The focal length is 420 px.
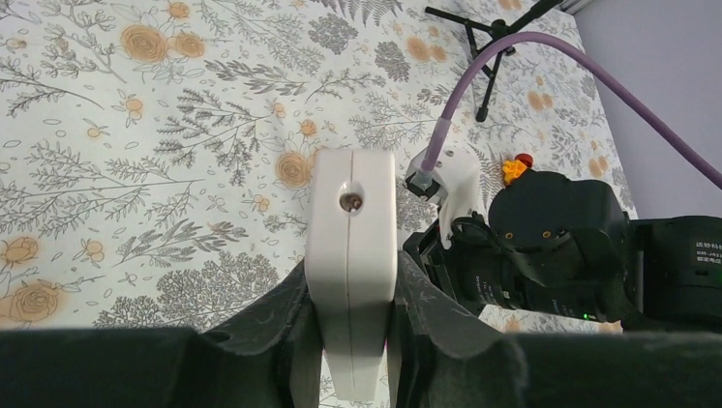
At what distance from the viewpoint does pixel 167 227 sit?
358 mm

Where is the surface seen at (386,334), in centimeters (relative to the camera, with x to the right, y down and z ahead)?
(0.7, 3.6, 11.5)

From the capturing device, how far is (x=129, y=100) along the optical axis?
371 millimetres

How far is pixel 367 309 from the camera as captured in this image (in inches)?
4.03

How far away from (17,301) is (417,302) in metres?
0.326

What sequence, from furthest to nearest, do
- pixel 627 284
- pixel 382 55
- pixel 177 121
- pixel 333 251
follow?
pixel 382 55
pixel 177 121
pixel 627 284
pixel 333 251

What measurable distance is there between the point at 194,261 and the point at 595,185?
1.025 feet

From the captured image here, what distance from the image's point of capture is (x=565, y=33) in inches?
34.06

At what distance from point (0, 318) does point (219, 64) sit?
0.925 feet

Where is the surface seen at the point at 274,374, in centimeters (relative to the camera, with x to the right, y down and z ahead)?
(-1.3, 2.5, 6.1)

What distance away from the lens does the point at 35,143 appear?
0.325 metres

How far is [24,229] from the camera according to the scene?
0.307 meters

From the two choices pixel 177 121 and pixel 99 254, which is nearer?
pixel 99 254

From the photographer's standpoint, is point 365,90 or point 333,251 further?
point 365,90

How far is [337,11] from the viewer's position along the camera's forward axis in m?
0.534

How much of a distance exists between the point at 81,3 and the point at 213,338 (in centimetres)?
42.5

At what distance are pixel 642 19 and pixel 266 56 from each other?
30.91 inches

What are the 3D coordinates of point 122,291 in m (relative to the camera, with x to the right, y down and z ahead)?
(-0.188, 0.069, 0.328)

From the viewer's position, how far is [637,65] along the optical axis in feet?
2.727

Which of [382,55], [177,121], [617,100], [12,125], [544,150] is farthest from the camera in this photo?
[617,100]

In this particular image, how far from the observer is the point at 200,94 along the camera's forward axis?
40.7 cm

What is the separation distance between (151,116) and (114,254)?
0.128m

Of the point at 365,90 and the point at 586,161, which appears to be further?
the point at 586,161
